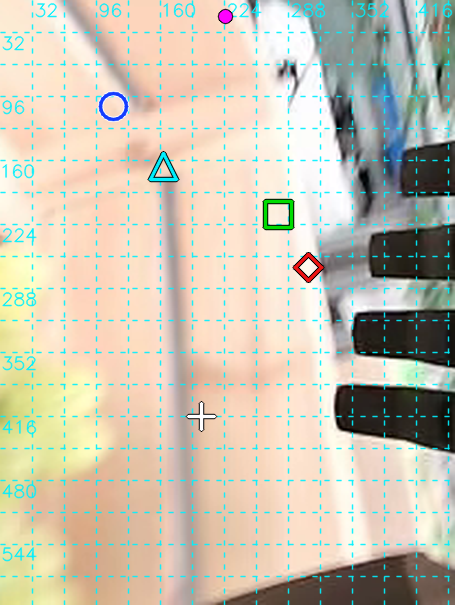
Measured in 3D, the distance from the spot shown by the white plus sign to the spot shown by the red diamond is 7.9 centimeters.
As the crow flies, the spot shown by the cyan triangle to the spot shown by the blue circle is 3.6 centimeters.
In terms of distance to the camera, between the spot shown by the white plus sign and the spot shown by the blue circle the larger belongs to the spot shown by the blue circle.
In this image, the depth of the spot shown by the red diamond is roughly 29.2 centimeters.
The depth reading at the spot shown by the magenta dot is 30.6 centimeters.
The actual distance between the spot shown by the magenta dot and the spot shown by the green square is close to 9.4 centimeters.
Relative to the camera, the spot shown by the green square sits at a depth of 30.7 centimeters.
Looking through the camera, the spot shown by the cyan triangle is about 34.0 centimeters away.
